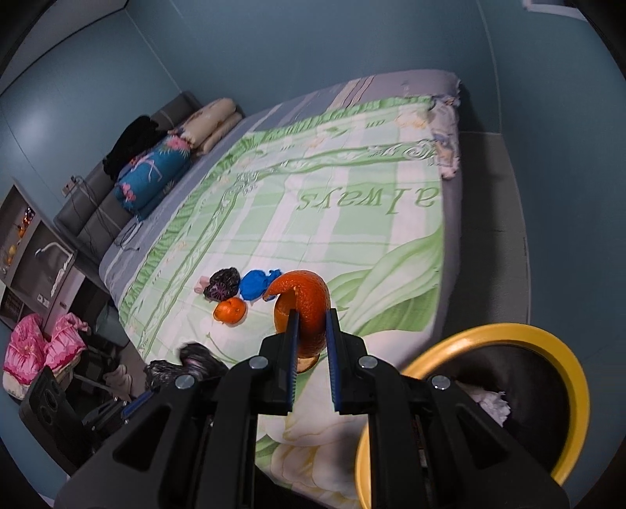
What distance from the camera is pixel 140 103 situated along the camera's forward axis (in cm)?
155.8

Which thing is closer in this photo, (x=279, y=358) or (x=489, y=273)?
(x=279, y=358)

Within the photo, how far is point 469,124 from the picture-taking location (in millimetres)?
1166

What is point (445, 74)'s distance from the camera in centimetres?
90.3

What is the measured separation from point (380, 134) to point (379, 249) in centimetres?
41.8

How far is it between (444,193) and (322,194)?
0.936 feet

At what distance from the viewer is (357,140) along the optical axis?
66.9 cm

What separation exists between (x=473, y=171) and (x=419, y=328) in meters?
1.137

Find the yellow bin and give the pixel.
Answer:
(563,352)

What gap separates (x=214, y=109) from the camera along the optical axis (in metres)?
1.652

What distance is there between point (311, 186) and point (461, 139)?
1249 millimetres

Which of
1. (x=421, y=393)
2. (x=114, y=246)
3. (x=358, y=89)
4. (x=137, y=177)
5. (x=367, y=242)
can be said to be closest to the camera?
(x=421, y=393)

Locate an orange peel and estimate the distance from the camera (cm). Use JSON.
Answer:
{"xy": [303, 309], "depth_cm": 12.1}

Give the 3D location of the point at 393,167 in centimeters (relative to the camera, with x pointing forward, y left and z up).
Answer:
(51.9, -19.1, 20.5)

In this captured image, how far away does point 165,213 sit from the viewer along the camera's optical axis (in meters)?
1.198

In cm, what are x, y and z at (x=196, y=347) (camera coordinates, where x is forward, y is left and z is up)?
(20.0, 11.2, -8.9)

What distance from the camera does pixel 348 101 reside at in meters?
1.004

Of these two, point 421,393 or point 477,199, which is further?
point 477,199

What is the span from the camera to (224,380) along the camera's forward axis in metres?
0.069
